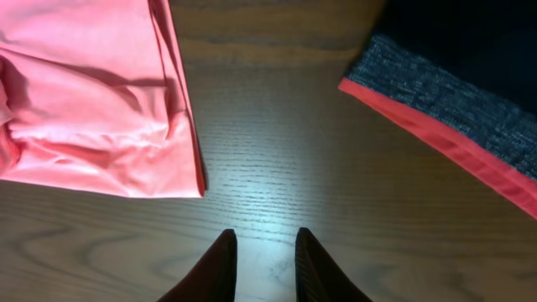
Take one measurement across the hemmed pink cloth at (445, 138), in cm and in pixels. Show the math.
True size ~ 2.0 cm
Opposite edges: (438, 150), (452, 129)
Apparent size = sqrt((452 - 438)**2 + (150 - 129)**2) = 25 px
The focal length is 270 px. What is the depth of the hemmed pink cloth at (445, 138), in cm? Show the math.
Depth = focal length * true size / apparent size = 270 * 2.0 / 25 = 21.6 cm
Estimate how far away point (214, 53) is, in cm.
22.6
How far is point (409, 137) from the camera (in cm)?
21.9
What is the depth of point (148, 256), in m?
0.310
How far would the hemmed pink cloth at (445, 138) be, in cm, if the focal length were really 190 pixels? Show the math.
Depth = focal length * true size / apparent size = 190 * 2.0 / 25 = 15.2 cm
